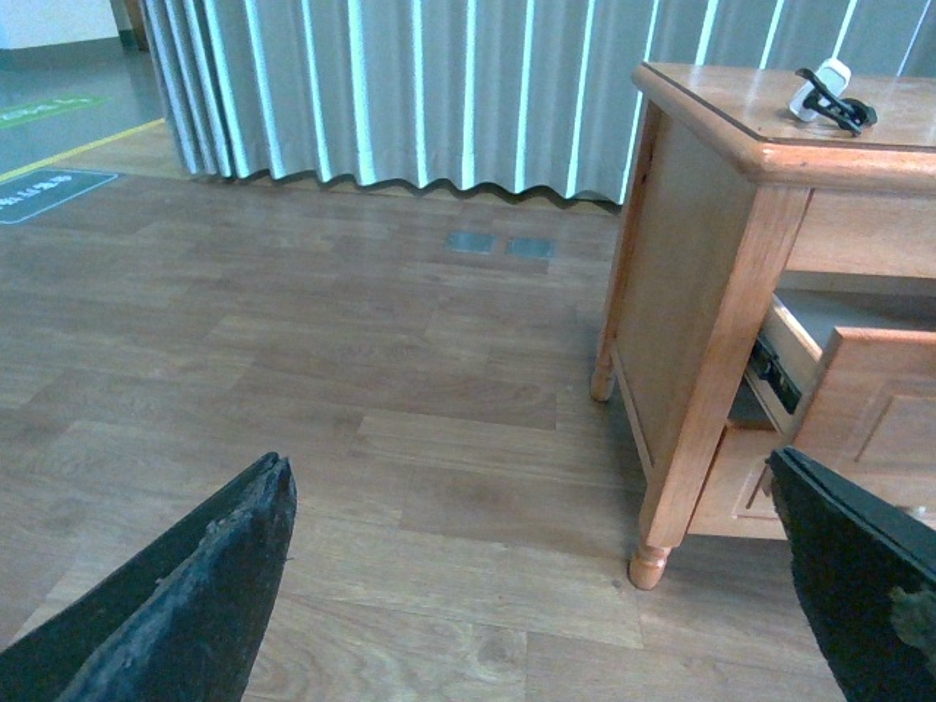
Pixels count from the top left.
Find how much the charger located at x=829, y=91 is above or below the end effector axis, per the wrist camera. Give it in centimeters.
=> up by 2.7
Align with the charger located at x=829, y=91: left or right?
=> right
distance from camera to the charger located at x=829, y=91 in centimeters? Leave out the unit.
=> 40.6
